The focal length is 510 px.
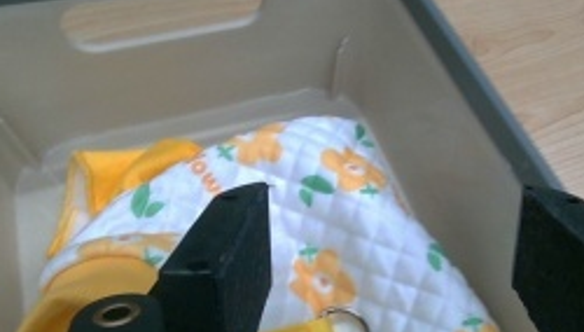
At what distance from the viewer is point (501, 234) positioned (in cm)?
17.8

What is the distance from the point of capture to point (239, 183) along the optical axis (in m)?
0.21

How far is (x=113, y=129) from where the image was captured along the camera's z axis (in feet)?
0.85

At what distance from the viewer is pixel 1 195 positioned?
0.23 m

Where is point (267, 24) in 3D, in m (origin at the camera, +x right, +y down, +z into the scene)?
(-0.011, -0.066, 0.244)

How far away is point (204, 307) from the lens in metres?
0.07

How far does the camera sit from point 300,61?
0.872ft

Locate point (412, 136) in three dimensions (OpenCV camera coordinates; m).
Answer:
(0.055, -0.013, 0.229)

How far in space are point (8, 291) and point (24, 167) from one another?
0.205ft

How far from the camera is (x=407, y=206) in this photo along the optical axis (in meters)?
0.25

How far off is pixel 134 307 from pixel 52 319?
0.349 ft

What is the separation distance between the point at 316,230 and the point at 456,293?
60 millimetres

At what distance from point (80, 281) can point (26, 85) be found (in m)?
0.10

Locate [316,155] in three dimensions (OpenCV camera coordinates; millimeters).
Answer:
(11, -4, 208)

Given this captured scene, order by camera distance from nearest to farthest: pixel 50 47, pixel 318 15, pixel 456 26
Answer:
1. pixel 50 47
2. pixel 318 15
3. pixel 456 26

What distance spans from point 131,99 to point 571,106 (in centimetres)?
24.4

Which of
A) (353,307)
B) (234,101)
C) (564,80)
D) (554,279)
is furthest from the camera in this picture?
(564,80)

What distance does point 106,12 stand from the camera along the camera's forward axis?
0.31m

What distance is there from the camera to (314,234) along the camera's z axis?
8.04 inches

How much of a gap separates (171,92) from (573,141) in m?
0.22

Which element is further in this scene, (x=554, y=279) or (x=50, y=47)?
(x=50, y=47)

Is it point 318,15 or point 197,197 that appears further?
point 318,15

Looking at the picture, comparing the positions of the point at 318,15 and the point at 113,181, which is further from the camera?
the point at 318,15
